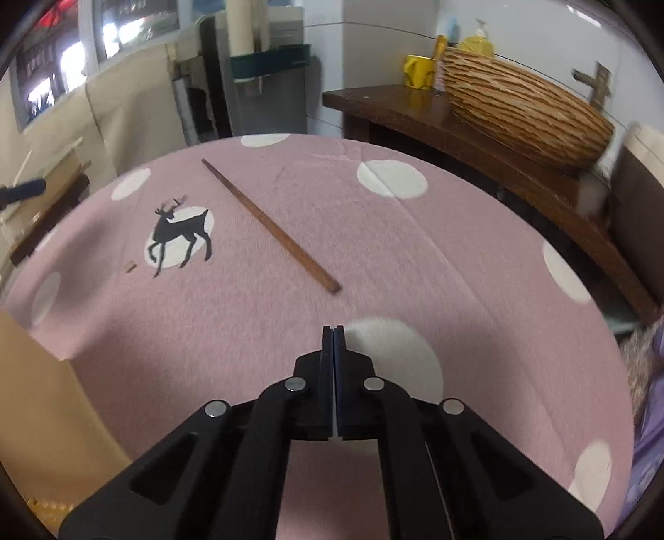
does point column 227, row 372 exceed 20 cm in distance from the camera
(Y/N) N
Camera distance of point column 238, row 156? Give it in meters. 0.267 m
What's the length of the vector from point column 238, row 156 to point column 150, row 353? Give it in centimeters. 23.4 cm
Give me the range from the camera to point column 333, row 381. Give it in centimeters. 8.4 cm
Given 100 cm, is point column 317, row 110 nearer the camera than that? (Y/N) Y
